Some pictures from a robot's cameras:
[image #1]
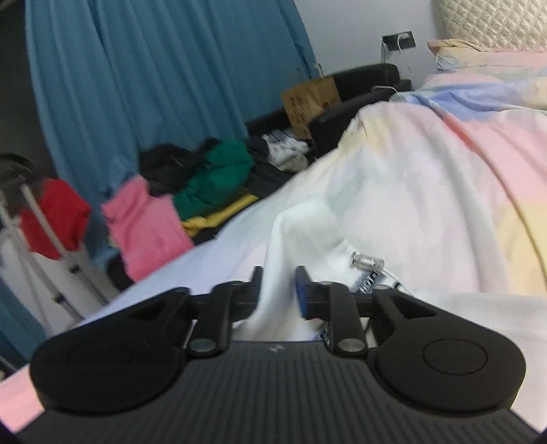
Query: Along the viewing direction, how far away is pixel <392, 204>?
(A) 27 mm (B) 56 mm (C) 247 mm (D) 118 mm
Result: (C)
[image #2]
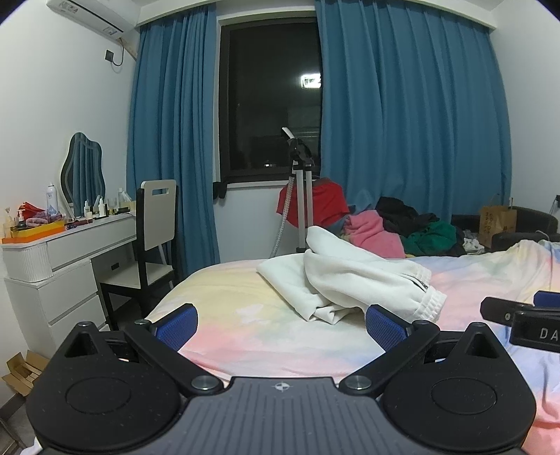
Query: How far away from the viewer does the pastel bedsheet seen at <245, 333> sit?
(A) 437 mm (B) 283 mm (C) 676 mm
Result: (A)
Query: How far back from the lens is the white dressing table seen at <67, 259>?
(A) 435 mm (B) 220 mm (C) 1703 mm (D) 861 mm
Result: (D)
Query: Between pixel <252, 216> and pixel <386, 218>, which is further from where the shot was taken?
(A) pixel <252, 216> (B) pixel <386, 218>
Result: (A)
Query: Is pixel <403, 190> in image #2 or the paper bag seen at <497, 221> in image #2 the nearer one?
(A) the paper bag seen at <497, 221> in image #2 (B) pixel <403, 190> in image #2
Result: (A)
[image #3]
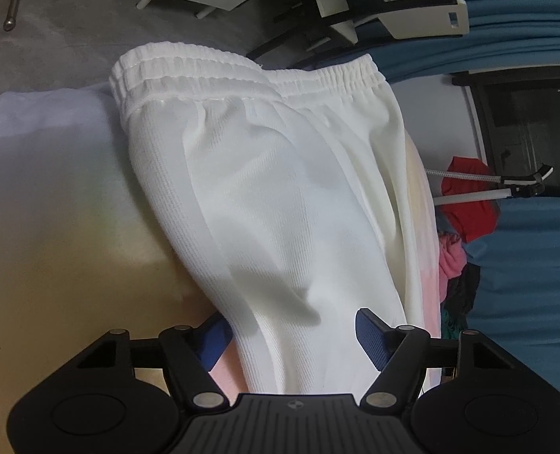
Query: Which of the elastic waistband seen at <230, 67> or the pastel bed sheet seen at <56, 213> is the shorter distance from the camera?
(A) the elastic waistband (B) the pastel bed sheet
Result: (B)
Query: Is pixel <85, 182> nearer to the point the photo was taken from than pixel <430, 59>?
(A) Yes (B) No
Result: (A)
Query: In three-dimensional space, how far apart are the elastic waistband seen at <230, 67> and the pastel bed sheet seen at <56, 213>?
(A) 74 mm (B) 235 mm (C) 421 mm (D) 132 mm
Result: (D)
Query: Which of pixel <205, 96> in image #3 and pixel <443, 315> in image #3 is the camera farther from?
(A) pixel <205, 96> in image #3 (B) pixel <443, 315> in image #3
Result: (B)
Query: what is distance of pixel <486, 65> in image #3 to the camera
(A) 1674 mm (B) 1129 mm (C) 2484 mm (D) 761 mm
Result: (B)
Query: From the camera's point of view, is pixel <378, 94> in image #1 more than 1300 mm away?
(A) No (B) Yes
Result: (A)
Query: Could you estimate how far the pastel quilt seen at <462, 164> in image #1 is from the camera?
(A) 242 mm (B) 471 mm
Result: (A)
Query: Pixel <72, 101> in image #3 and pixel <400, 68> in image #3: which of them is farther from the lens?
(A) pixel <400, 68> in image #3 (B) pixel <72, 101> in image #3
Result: (A)
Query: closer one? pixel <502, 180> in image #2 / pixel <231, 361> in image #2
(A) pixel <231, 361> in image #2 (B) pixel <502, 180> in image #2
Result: (A)
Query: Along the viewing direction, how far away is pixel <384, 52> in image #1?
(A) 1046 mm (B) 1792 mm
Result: (A)
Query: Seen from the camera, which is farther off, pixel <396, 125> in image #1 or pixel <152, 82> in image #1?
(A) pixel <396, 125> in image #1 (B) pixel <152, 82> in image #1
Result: (B)
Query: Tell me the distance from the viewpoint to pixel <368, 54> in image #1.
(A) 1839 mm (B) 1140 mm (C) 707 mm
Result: (B)
